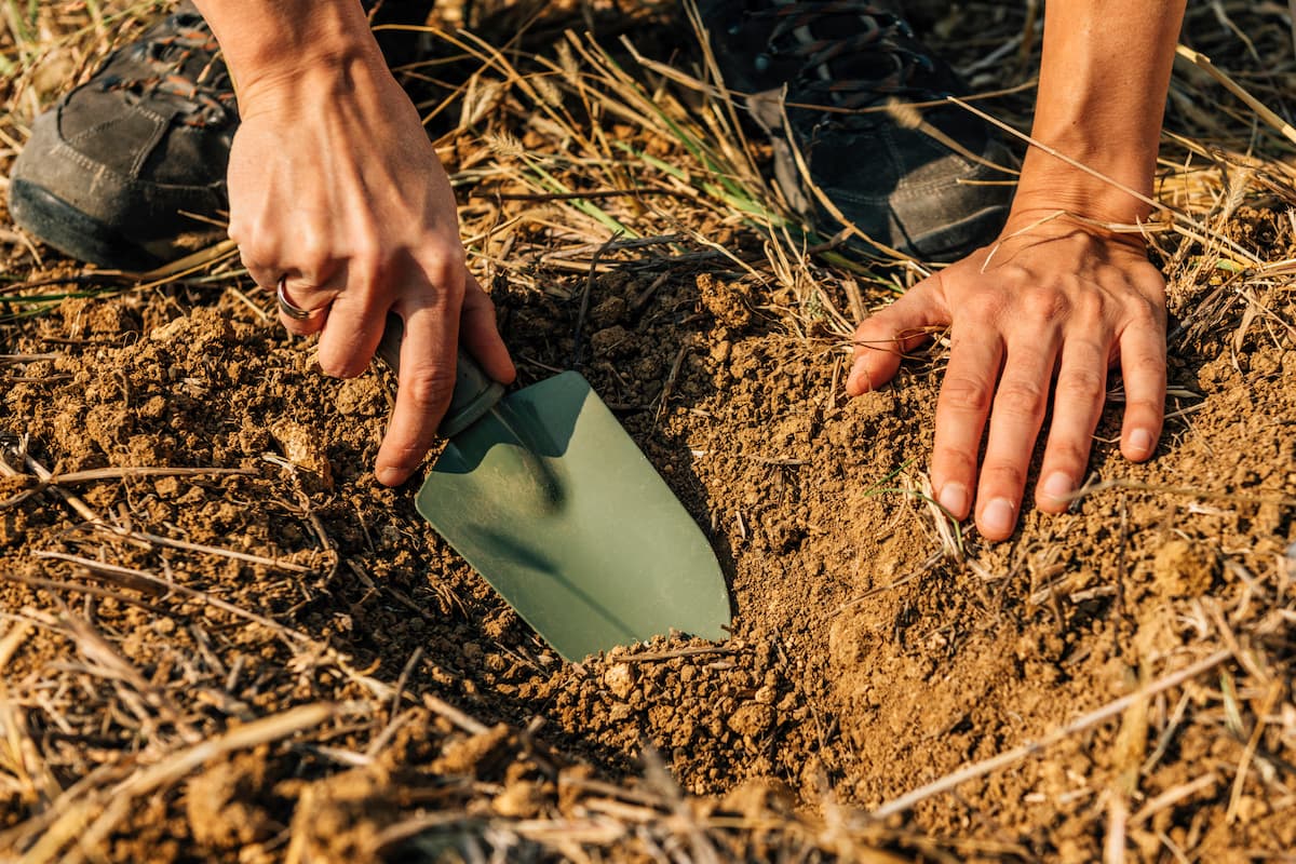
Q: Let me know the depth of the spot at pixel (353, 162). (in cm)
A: about 54.3 centimetres
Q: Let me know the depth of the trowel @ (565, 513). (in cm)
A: about 62.3 centimetres
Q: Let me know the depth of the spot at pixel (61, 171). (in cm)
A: about 69.7 centimetres
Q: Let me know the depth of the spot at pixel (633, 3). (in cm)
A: about 83.5 centimetres
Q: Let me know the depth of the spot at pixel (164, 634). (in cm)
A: about 51.1 centimetres
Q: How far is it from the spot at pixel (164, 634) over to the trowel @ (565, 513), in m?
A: about 0.182 metres
